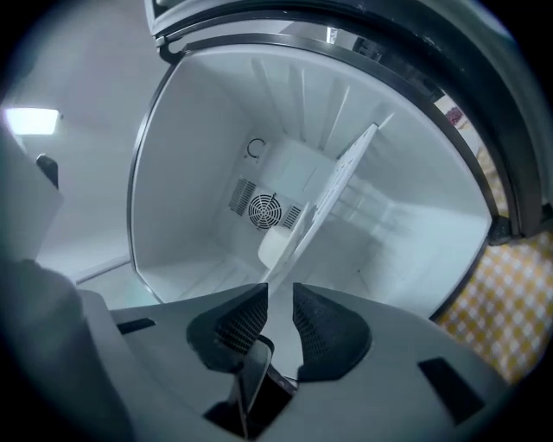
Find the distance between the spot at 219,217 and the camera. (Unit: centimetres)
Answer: approximately 34.4 cm
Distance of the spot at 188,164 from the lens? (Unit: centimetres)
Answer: approximately 19.3 cm
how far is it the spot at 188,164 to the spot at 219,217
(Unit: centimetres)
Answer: approximately 17.6 cm
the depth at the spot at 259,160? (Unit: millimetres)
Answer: approximately 283 mm
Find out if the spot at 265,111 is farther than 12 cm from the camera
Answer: yes
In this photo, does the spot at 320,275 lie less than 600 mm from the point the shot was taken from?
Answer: yes
